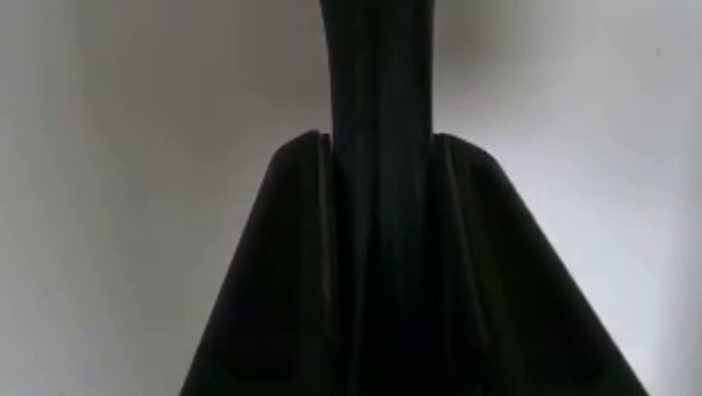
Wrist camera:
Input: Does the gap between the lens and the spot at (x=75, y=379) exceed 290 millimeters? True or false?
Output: False.
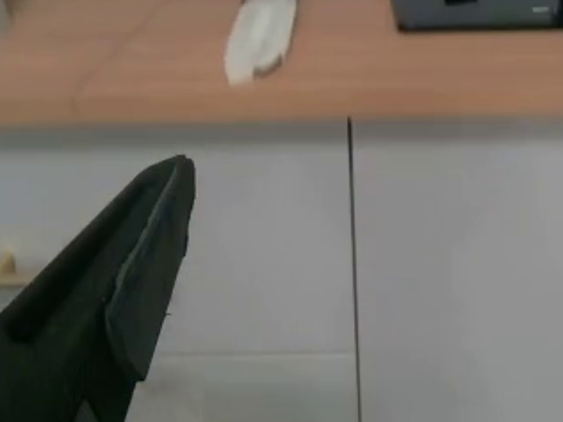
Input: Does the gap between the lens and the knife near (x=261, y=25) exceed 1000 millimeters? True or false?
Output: False.
